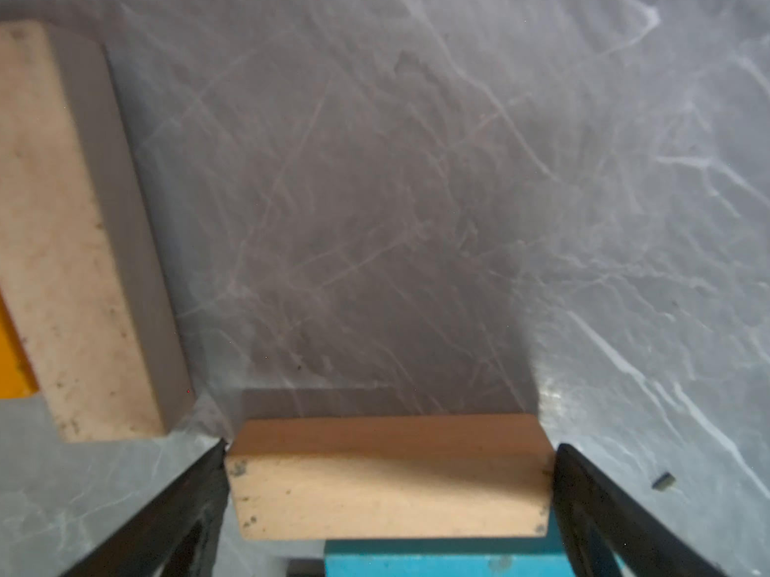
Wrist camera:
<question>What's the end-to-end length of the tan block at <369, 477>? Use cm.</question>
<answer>8.7 cm</answer>
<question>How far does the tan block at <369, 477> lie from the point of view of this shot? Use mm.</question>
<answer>89 mm</answer>
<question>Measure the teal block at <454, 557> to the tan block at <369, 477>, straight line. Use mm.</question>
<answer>38 mm</answer>
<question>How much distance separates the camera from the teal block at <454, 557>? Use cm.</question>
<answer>9.8 cm</answer>
